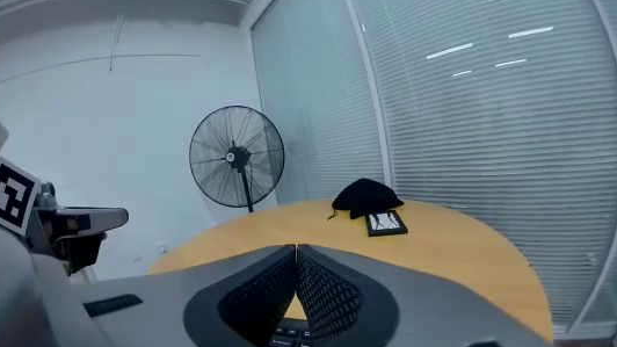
breadth of the fan at (237, 151): 72 centimetres.
the fan at (237, 151) depth from viewpoint: 127 centimetres.
